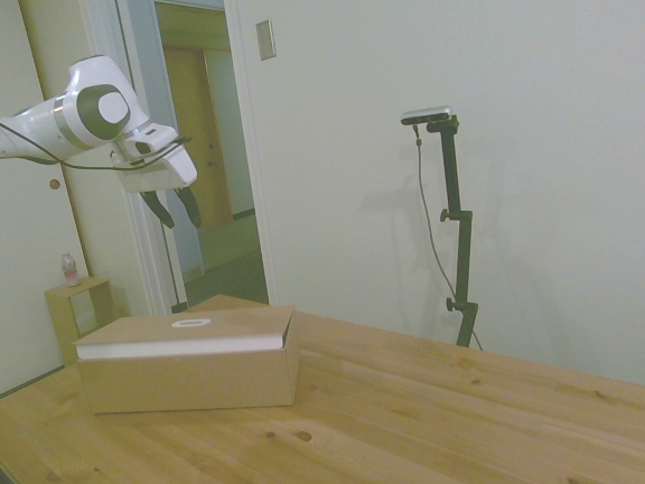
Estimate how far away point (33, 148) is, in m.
0.712
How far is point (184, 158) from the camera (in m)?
0.798
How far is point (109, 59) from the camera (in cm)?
75.1
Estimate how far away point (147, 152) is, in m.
0.781
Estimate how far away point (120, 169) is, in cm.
88.5
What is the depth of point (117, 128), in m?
0.717
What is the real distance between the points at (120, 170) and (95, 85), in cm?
21.8
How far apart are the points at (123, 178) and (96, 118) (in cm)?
22.8
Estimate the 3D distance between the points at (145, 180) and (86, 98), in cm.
21.6
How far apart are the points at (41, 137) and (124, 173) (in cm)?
19.7
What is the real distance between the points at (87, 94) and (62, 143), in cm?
9.3
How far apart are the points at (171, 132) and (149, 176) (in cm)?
10.7
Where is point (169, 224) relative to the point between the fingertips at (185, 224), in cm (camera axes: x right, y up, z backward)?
-3.7, 0.1, -1.7
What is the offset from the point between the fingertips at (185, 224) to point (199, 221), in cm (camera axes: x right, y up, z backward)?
3.7, 0.5, 3.1
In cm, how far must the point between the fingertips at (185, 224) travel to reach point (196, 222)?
5.0
